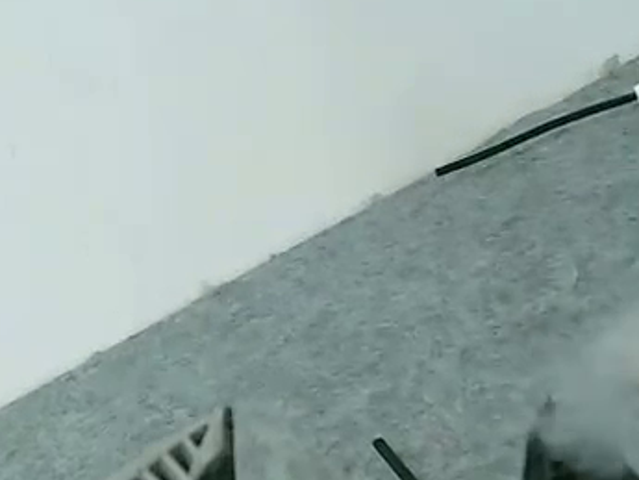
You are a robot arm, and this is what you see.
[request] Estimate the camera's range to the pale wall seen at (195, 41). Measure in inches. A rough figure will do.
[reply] 17 inches
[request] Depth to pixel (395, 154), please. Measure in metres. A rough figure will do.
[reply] 0.50 metres
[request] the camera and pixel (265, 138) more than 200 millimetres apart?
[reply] yes
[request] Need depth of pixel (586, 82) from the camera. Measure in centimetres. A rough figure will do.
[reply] 54 centimetres
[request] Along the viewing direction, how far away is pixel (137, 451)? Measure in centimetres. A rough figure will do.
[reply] 40 centimetres
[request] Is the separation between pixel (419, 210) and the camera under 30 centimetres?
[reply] no
